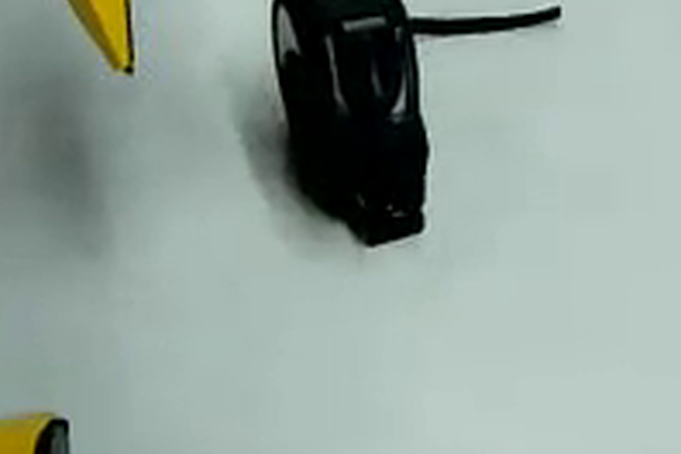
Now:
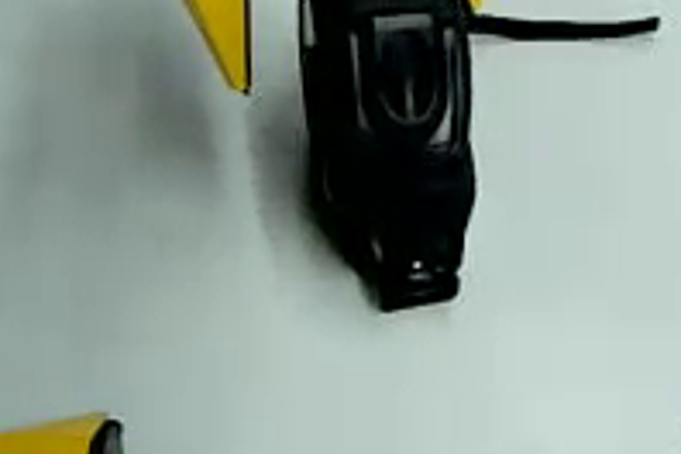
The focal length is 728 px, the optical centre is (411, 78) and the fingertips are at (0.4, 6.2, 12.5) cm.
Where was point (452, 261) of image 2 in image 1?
[418, 201]
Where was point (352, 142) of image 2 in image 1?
[333, 120]
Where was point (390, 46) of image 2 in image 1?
[357, 42]
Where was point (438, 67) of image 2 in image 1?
[393, 55]
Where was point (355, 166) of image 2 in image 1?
[333, 141]
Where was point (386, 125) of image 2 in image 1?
[361, 100]
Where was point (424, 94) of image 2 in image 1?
[386, 75]
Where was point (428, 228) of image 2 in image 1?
[397, 174]
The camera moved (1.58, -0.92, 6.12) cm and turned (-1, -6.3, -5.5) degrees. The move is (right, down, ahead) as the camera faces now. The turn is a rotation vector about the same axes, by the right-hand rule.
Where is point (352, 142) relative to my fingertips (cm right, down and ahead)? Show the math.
Same point in image 1: (333, 120)
Lens distortion: small
Without the rotation = (333, 120) rotated by (1, 6.3, 5.5) degrees = (410, 103)
Parallax in x = 410 - 352 = 58 px
Pixels from centre = 410 - 411 = -1 px
Depth = (focal length · move right - pixels from centre · move ahead) / parallax = (728 · 1.58 - (-1) · 6.12) / 58 = (1150.24 - (-6.12)) / 58 = 1156.36 / 58 = 19.9 cm
Right of the camera = (x - centre x) · depth / focal length = (352 - 411) · 19.9 / 728 = -1.6 cm
Down from the camera = (y - centre y) · depth / focal length = (142 - 78) · 19.9 / 728 = 1.7 cm
From the fingertips = (right, down, depth) - fingertips = (-1.6, 1.7, 19.9) - (0.4, 6.2, 12.5) = (-2.0, -4.5, 7.4) cm
If I closed now, would that point be between the fingertips? no
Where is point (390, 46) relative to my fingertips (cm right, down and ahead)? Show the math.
Same point in image 1: (357, 42)
Lens distortion: small
Without the rotation = (357, 42) rotated by (1, 6.3, 5.5) degrees = (441, 28)
Parallax in x = 441 - 390 = 51 px
Pixels from centre = 441 - 411 = 30 px
Depth = (focal length · move right - pixels from centre · move ahead) / parallax = (728 · 1.58 - 30 · 6.12) / 51 = (1150.24 - 183.6) / 51 = 966.64 / 51 = 19.0 cm
Right of the camera = (x - centre x) · depth / focal length = (390 - 411) · 19.0 / 728 = -0.5 cm
Down from the camera = (y - centre y) · depth / focal length = (46 - 78) · 19.0 / 728 = -0.8 cm
From the fingertips = (right, down, depth) - fingertips = (-0.5, -0.8, 19.0) - (0.4, 6.2, 12.5) = (-0.9, -7.0, 6.5) cm
If I closed now, would that point be between the fingertips? no
